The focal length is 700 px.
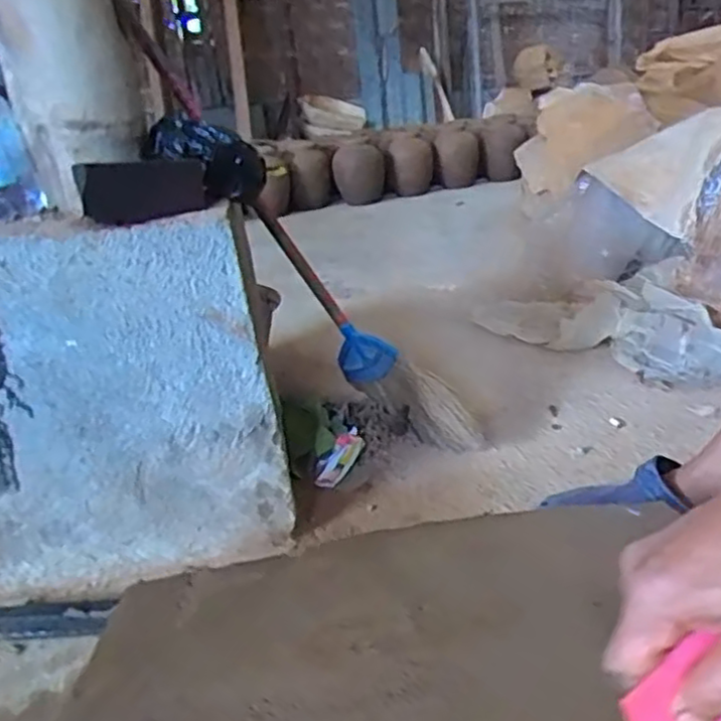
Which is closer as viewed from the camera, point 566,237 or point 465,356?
point 465,356

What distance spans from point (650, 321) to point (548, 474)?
41.1cm

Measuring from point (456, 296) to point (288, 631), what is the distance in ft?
3.836

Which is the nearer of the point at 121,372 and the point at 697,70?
the point at 121,372

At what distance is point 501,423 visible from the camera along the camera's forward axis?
3.402 feet

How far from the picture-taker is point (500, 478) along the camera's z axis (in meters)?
0.939

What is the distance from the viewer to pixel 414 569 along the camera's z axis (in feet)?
1.500

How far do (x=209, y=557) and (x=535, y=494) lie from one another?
0.418m

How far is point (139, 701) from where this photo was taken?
387mm

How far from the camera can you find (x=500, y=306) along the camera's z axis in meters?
1.480

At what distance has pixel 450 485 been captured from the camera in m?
0.927

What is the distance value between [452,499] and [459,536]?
16.88 inches

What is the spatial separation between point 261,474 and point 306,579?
15.19 inches

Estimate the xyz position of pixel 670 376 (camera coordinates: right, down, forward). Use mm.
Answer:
(500, 25, 1114)

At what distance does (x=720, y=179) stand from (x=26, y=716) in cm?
123.5

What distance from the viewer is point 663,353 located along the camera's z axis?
1132mm

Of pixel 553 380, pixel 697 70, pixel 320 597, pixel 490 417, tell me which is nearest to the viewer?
pixel 320 597

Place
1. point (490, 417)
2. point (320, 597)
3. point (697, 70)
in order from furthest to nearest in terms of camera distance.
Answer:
point (697, 70) > point (490, 417) > point (320, 597)

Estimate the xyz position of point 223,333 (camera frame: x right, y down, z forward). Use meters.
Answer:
(-0.148, -0.029, 0.764)

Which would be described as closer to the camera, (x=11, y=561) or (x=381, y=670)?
(x=381, y=670)

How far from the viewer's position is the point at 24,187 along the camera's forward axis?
776 millimetres

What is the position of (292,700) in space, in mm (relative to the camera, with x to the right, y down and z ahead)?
(-36, 181, 382)

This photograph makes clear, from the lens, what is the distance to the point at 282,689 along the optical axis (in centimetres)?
38.8
